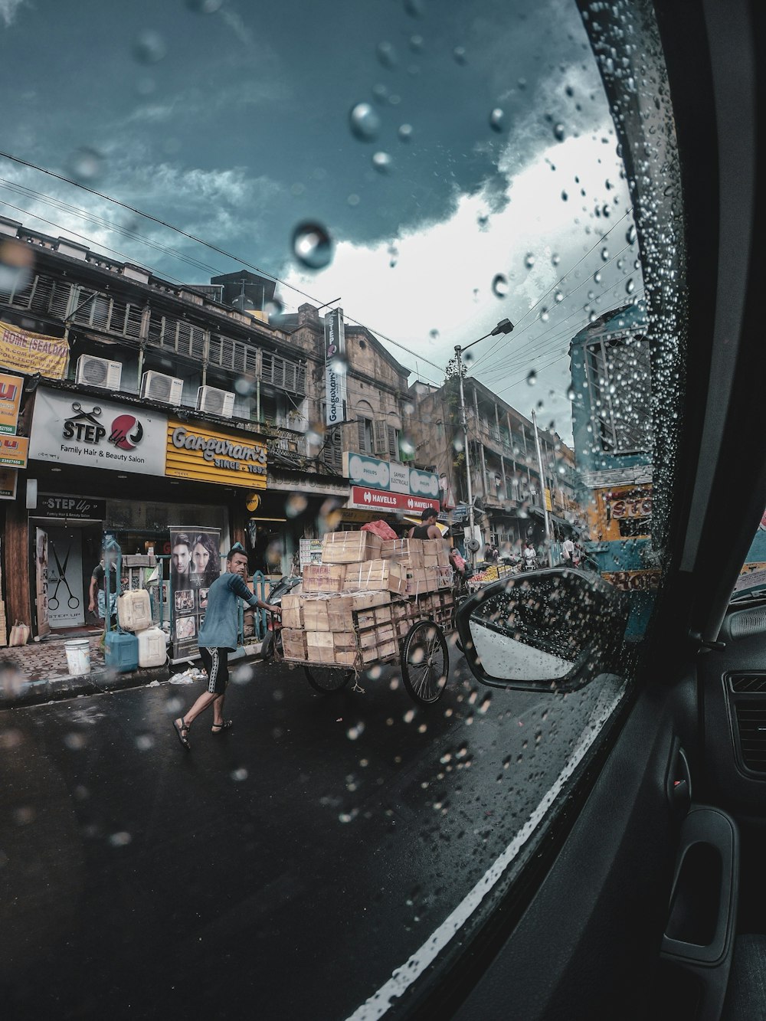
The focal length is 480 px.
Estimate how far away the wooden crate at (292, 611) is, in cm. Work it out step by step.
Endpoints: (291, 592), (292, 629)
Physical size ≈ 37.9 cm
Size in pixels = √((292 - 291)² + (629 - 592)²) = 37 px
Distance = focal length × physical size / size in pixels = 480 × 37.9 / 37 = 491.7 cm
